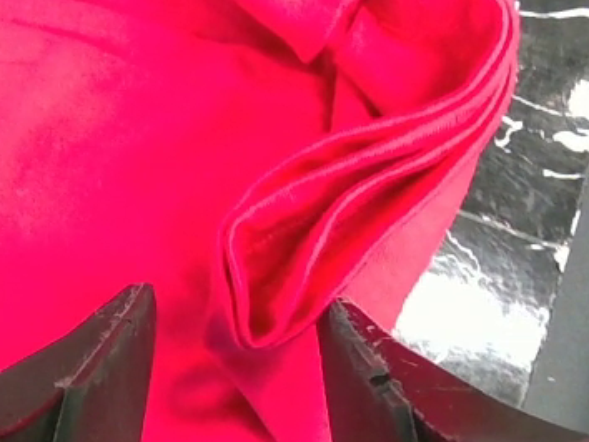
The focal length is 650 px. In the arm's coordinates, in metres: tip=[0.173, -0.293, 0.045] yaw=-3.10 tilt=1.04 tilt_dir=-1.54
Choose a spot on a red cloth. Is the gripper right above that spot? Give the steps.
Red cloth: pixel (37, 68)
Going straight down, the gripper lands at: (237, 312)
Error right in the picture ≈ -0.058 m
Error up in the picture ≈ 0.071 m
Picture right, in the arm's axes = (cos(yaw), sin(yaw)) = (cos(-3.10), sin(-3.10)) = (-0.999, -0.042)
Picture up, in the arm's axes = (-sin(yaw), cos(yaw)) = (0.042, -0.999)
Move = error right · picture right + error up · picture up = -0.058 · (-0.999, -0.042) + 0.071 · (0.042, -0.999) = (0.061, -0.068) m
Target = tip + move = (0.173, -0.293) + (0.061, -0.068) = (0.234, -0.361) m
Length of the move = √(0.061² + (-0.068)²) = 0.091 m
Lined up (within 0.02 m)? 0.091 ≥ 0.02, so no
